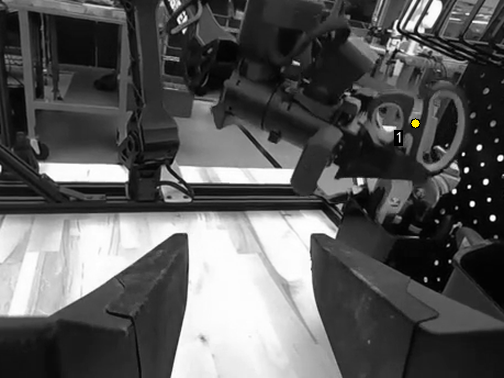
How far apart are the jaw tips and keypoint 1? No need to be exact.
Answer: 0.28 m
